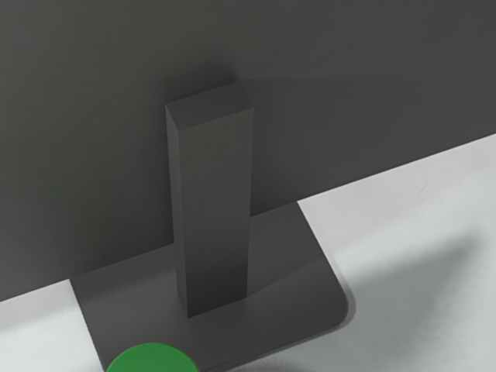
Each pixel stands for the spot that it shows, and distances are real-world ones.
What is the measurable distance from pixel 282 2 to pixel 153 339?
0.357m

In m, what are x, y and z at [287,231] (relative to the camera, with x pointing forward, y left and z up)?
(1.053, -0.036, -0.041)

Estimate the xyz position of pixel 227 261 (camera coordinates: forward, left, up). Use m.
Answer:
(0.948, 0.017, -0.062)

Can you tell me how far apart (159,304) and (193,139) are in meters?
0.257

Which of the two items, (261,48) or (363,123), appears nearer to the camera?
(261,48)

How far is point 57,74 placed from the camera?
72.5 centimetres

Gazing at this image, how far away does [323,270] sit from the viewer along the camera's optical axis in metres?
1.030

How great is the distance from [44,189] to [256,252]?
0.276 metres

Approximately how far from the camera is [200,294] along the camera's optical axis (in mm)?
974

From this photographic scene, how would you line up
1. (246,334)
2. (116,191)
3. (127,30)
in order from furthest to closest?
(246,334), (116,191), (127,30)

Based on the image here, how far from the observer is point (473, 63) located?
35.72 inches

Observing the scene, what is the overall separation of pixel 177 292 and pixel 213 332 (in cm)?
5.0

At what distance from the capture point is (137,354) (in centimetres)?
86.5

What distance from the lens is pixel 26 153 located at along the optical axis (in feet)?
2.545

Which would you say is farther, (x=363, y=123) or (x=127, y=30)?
(x=363, y=123)

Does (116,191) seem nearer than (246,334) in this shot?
Yes

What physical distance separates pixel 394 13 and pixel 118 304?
36.6cm

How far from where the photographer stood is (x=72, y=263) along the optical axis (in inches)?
35.72

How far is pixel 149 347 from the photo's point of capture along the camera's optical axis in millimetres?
868

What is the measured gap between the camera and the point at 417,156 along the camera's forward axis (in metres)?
0.989

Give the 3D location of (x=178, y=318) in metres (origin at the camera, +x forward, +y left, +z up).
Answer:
(1.001, 0.060, -0.115)

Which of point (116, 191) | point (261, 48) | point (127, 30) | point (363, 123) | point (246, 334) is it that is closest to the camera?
point (127, 30)

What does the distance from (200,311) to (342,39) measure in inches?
11.87
